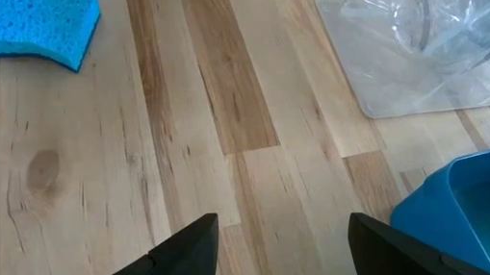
Q: lateral offset of the blue sponge from the end effector's fingertips. (Unit: millimeters) Positive means right.
Answer:
-157
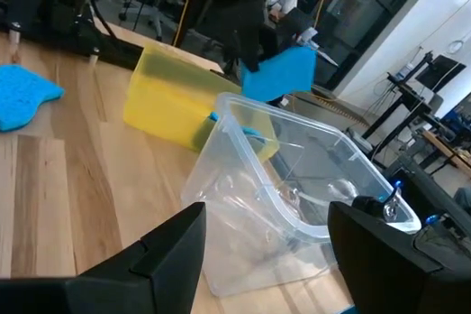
Q: lateral offset of the blue sponge at (1, 99) from the end effector's fingertips. (Unit: millimeters) Count right as positive.
Answer:
-276
